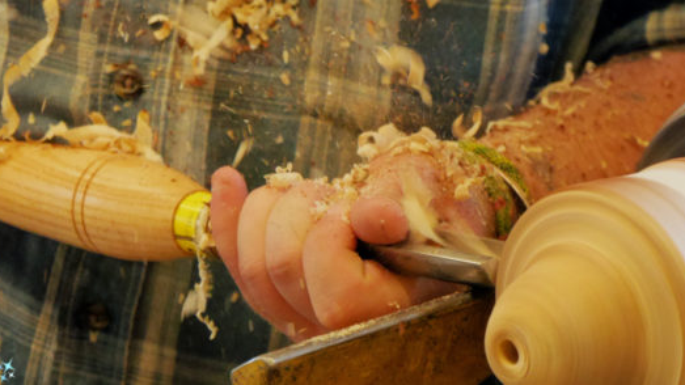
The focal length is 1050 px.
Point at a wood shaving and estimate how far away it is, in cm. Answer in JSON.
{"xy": [203, 279], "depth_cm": 45.1}
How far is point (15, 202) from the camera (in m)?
0.465
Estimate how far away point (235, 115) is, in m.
0.480
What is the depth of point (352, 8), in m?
0.461
